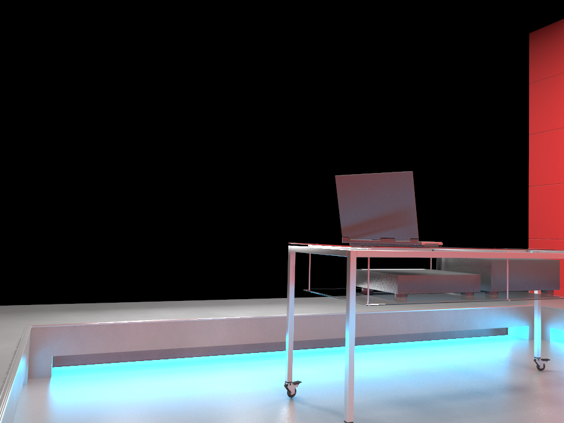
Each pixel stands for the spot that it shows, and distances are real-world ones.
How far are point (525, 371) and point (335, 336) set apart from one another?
1.08m

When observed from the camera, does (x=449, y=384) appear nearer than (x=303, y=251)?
No

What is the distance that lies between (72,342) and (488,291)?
6.58ft

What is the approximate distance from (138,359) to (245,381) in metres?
0.72

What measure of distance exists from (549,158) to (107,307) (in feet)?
13.1

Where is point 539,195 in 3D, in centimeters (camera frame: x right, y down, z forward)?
(241, -15, 483)

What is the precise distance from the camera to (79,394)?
2296 mm

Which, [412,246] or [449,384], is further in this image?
[449,384]

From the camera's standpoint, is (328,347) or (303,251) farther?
(328,347)

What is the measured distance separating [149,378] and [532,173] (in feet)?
13.2

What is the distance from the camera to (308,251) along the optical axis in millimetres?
2143

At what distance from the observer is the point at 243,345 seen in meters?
3.15

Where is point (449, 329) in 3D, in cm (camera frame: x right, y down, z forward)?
(114, 80, 351)

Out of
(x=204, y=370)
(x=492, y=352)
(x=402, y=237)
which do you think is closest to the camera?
(x=402, y=237)

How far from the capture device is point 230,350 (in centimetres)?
312

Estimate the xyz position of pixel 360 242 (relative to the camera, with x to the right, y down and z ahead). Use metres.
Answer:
(0.32, 0.13, 2.14)

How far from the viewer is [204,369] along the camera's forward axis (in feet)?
9.04

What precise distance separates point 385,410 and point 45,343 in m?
1.65

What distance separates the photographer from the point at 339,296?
209cm

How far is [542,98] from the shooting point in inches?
191

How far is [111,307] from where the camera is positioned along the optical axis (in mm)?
3242

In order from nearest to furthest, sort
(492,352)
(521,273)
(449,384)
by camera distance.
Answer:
(521,273)
(449,384)
(492,352)

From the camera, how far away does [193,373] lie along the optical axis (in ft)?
8.77
